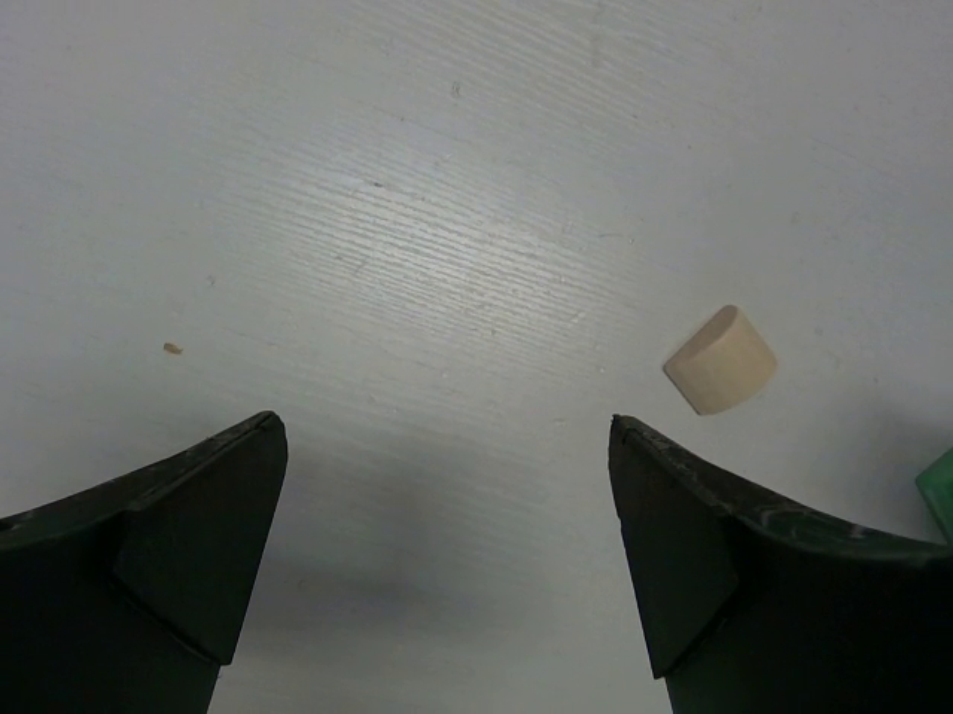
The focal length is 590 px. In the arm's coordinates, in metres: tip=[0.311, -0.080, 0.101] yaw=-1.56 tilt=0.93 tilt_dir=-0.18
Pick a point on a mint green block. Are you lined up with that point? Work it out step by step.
Mint green block: at (934, 484)
Going straight down, the gripper lands at: (401, 409)
Error right in the image ≈ 0.257 m
Error up in the image ≈ -0.040 m
Image right, in the arm's axes = (cos(yaw), sin(yaw)) = (cos(-1.56), sin(-1.56)) = (0.011, -1.000)
Image up, in the arm's axes = (-sin(yaw), cos(yaw)) = (1.000, 0.011)
Move = error right × image right + error up × image up = 0.257 × (0.011, -1.000) + (-0.040) × (1.000, 0.011) = (-0.037, -0.257) m
Goal = tip + move = (0.311, -0.080) + (-0.037, -0.257) = (0.274, -0.337) m
Distance to move = √((-0.037)² + (-0.257)²) = 0.260 m
Lined up (within 0.02 m)? 0.260 ≥ 0.02, so no
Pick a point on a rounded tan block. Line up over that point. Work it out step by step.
Rounded tan block: at (725, 363)
Going straight down, the gripper lands at: (401, 409)
Error right in the image ≈ 0.133 m
Error up in the image ≈ 0.019 m
Image right, in the arm's axes = (cos(yaw), sin(yaw)) = (cos(-1.56), sin(-1.56)) = (0.011, -1.000)
Image up, in the arm's axes = (-sin(yaw), cos(yaw)) = (1.000, 0.011)
Move = error right × image right + error up × image up = 0.133 × (0.011, -1.000) + 0.019 × (1.000, 0.011) = (0.020, -0.133) m
Goal = tip + move = (0.311, -0.080) + (0.020, -0.133) = (0.331, -0.213) m
Distance to move = √(0.020² + (-0.133)²) = 0.134 m
Lined up to begin with (within 0.02 m)? 0.134 ≥ 0.02, so no
